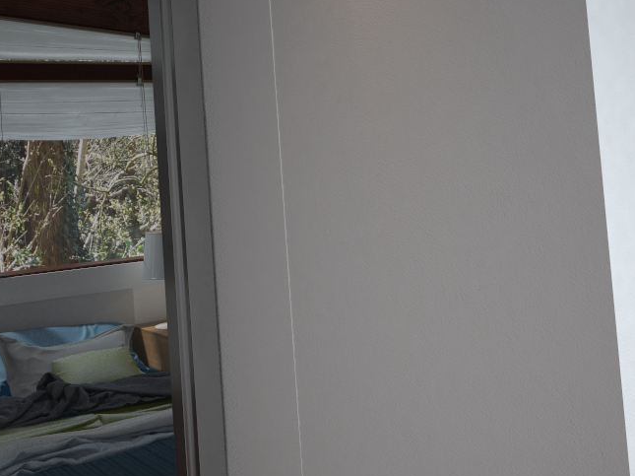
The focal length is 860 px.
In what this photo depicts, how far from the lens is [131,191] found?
18.7ft

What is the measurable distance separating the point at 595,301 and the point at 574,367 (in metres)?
0.07

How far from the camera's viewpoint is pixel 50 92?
17.6 feet

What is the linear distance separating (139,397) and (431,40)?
11.4 ft

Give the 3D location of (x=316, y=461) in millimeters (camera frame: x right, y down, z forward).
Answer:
(-2, 300, 1220)

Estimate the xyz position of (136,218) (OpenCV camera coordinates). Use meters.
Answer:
(-1.21, -0.13, 5.73)

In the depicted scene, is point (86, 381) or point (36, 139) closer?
point (86, 381)

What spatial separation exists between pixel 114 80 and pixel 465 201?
5.01m

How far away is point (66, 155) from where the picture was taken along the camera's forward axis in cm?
545

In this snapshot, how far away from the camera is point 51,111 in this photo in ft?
17.6

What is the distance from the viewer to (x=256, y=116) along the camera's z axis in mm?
1266

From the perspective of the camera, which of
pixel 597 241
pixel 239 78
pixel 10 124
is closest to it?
pixel 597 241

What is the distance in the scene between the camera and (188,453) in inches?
56.8

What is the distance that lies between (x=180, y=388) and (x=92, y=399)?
2.78 m

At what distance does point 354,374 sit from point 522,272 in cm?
33

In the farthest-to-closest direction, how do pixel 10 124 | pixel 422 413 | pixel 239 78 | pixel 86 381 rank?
1. pixel 10 124
2. pixel 86 381
3. pixel 239 78
4. pixel 422 413

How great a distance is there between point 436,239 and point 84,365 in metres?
3.96

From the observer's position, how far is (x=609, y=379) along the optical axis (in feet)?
2.60

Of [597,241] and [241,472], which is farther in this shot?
[241,472]

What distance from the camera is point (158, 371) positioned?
5200 mm

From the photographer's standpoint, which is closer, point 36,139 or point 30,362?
point 30,362

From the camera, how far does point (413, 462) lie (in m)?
1.04

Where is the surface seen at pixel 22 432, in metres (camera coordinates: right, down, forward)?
(-1.26, 0.81, 3.77)
